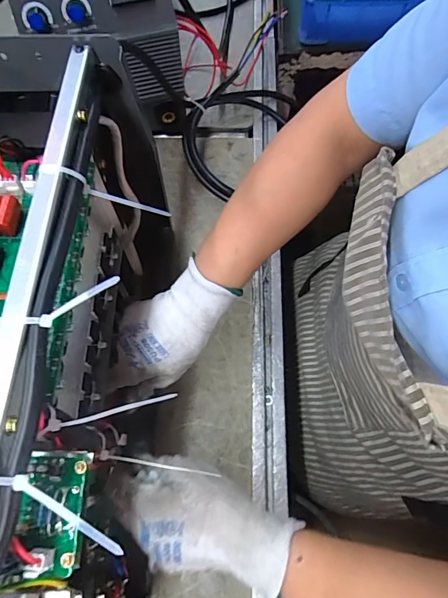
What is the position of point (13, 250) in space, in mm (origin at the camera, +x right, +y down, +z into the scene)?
(-158, -37, 285)

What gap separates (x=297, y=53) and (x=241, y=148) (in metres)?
0.245

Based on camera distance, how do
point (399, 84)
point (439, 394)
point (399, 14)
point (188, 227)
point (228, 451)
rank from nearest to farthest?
point (439, 394), point (399, 84), point (228, 451), point (188, 227), point (399, 14)

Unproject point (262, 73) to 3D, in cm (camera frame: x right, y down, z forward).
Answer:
(7.4, -43.8, 73.9)

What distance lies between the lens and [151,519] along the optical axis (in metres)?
0.309

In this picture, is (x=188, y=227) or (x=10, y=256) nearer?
(x=10, y=256)

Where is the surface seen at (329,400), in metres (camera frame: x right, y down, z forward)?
(0.141, 0.135, 0.552)

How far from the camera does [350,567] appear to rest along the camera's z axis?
290 millimetres

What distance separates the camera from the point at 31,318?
0.216 m

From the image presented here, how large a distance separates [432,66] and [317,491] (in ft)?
1.933

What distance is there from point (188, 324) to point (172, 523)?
0.157 m

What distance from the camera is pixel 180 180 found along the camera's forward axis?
0.615 m

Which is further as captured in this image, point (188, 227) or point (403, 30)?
point (188, 227)

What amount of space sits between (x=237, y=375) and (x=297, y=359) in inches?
7.65

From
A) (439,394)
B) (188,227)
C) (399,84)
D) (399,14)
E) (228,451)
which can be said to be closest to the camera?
(439,394)

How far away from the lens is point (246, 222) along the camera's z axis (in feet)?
1.168

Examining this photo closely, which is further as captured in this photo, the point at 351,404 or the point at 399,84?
the point at 351,404

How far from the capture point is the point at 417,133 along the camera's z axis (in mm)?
278

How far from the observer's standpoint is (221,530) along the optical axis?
0.309m

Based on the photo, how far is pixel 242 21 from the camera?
77.0 cm

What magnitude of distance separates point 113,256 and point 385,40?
301 millimetres

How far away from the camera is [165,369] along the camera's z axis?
1.220 ft

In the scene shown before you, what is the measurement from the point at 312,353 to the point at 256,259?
0.291 m
